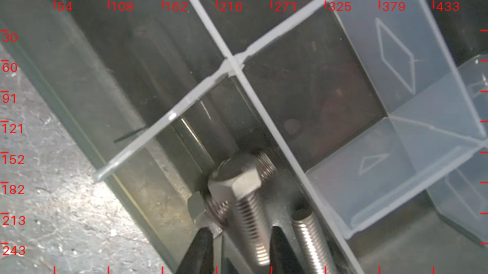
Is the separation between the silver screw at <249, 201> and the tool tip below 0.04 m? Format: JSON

{"value": true}

